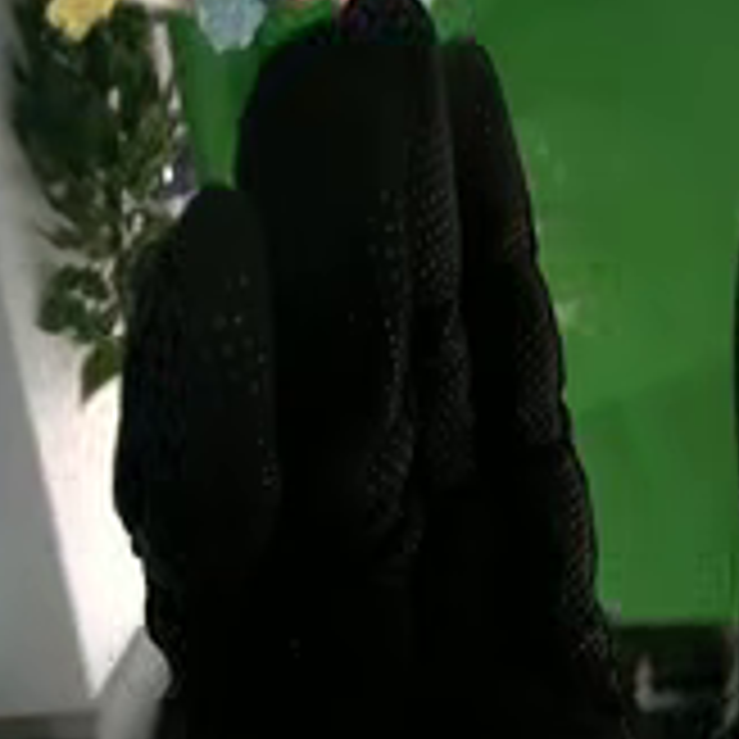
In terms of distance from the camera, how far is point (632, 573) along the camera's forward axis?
1.26 metres

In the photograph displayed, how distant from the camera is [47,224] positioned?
282.5 centimetres

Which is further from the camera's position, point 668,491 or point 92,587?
point 92,587

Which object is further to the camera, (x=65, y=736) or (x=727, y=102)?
(x=65, y=736)

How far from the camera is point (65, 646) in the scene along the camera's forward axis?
2880mm

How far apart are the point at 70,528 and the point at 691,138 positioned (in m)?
3.07

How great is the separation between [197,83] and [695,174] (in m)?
1.26

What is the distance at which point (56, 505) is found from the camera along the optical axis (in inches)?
111.00

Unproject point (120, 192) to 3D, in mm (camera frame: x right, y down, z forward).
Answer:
(-1359, -543, 2933)

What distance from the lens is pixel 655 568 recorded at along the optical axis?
1.25 metres

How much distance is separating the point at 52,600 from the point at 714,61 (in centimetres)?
320.4

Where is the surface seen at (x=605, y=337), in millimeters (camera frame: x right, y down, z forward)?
(563, -43, 1181)

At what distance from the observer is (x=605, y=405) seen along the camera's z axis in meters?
1.21

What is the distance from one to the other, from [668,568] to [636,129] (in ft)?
2.07

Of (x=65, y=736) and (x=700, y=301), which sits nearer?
(x=700, y=301)

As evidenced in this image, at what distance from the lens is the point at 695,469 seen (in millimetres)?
1207

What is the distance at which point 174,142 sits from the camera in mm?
3049

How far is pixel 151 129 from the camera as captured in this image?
9.687 ft

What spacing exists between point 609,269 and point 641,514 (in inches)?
14.51

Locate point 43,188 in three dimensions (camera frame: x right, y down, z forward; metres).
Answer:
(-1.688, -0.527, 2.804)

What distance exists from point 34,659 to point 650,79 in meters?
3.29
